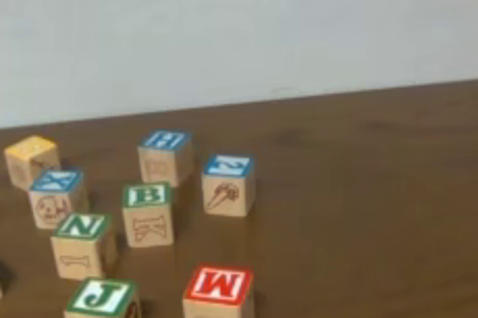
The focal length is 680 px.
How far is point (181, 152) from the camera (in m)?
0.485
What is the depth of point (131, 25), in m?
0.575
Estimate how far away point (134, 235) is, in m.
0.427
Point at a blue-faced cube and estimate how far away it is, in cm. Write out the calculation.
Position in the image: (229, 175)
Edge pixels: (228, 156), (228, 215)
Apparent size = 215 - 156 = 59 px
Physical size ≈ 3.8 cm
Distance = focal length * physical size / apparent size = 680 * 3.8 / 59 = 43.8 cm
